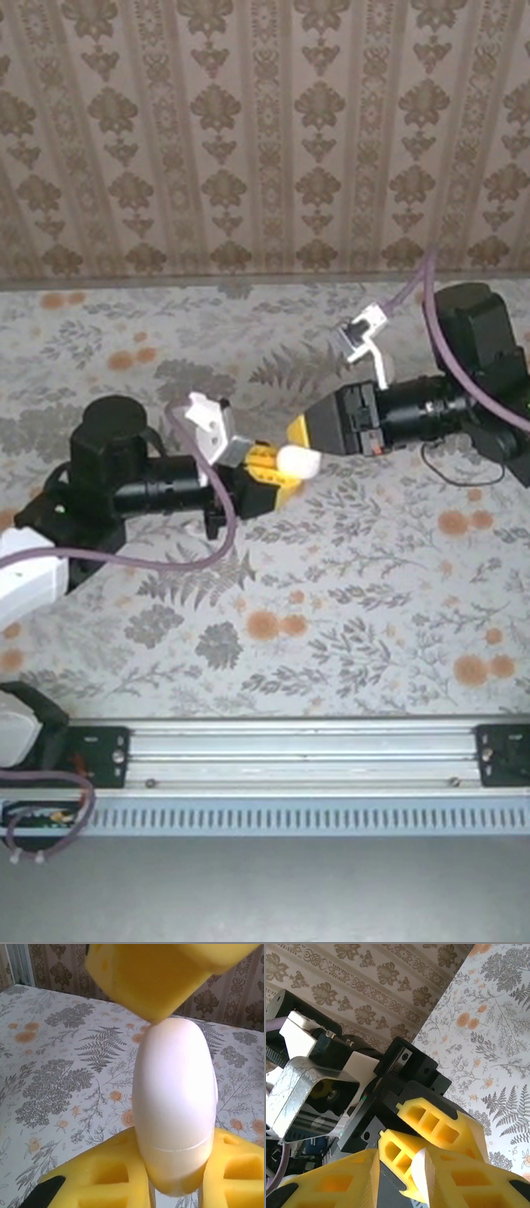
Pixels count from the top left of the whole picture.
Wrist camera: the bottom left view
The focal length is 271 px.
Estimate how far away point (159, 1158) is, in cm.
6.2
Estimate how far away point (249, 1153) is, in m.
0.07
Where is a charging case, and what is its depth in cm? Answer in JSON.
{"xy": [174, 1100], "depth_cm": 5.9}
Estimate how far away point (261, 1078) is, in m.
0.53
